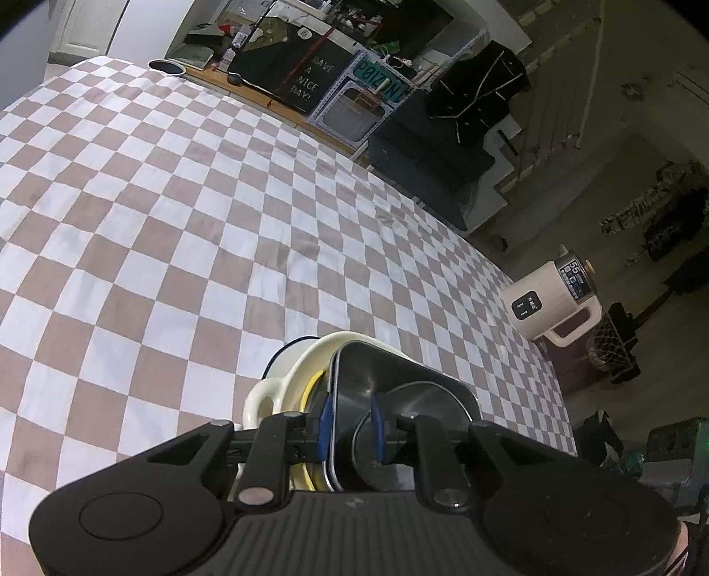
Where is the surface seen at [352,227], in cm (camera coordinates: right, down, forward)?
(-0.1, -14.1, 47.1)

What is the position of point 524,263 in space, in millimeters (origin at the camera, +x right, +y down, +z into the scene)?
(1667, -582, 2883)

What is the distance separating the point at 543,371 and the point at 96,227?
2.928 ft

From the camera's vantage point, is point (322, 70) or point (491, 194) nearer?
point (322, 70)

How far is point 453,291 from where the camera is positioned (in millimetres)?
584

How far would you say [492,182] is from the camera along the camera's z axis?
2.198 metres

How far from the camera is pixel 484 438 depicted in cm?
8.4

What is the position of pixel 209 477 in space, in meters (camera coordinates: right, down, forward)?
(-0.035, 0.037, 0.069)

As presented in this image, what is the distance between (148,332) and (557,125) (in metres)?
2.645

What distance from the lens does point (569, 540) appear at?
4.0 centimetres

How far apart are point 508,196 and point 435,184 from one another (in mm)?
743

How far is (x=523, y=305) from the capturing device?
70.4 centimetres

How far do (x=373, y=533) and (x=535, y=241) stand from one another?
3373 millimetres

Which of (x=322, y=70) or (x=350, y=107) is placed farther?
(x=350, y=107)

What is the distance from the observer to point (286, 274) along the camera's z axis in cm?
34.1

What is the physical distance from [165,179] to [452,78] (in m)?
1.967

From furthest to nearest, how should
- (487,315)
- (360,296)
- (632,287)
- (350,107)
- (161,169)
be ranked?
(632,287) > (350,107) > (487,315) > (360,296) > (161,169)

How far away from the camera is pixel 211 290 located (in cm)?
27.2

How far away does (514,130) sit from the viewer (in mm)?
1811

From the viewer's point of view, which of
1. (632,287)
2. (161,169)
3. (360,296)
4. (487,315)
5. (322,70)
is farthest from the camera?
(632,287)

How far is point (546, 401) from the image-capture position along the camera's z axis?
648 mm

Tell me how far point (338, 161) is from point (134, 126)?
14.41 inches

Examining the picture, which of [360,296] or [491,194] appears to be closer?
[360,296]
